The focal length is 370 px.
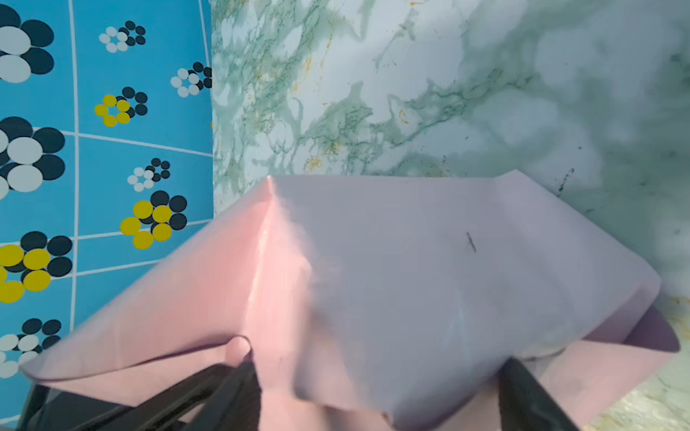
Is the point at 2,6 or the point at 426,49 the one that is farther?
the point at 2,6

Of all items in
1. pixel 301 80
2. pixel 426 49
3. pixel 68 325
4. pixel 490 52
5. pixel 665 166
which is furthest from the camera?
pixel 68 325

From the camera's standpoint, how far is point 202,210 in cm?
69.1

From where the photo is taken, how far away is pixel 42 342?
59.5 centimetres

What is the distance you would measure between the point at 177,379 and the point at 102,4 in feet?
2.069

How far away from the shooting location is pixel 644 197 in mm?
141

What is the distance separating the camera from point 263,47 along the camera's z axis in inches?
16.75

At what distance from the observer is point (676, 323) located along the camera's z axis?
138 millimetres

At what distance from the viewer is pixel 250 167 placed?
0.479 metres

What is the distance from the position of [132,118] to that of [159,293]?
0.576 meters

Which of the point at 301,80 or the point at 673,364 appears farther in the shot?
the point at 301,80

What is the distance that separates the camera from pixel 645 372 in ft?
0.407

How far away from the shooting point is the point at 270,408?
0.357 feet

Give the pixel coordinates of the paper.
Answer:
[418,261]

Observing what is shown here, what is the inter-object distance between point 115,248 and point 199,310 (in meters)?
0.575

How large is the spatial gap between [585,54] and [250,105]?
39.5 centimetres

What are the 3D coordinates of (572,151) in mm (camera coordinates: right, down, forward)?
(108, -29, 161)

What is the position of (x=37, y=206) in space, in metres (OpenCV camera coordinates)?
(-0.435, -0.018, 0.565)
